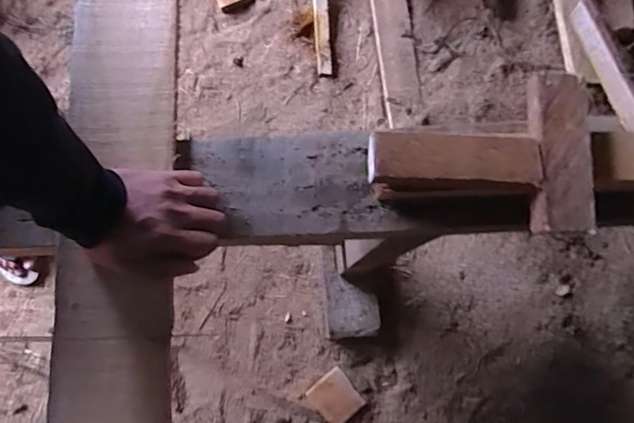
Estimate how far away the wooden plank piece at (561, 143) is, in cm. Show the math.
Endpoints: (559, 73), (562, 234)
Physical span ≈ 13.7 cm
Apparent span = √((562 - 559)² + (234 - 73)²) = 161 px
Focal length ≈ 470 px
Distance from the camera = focal length · physical span / apparent span = 470 · 13.7 / 161 = 40.0 cm
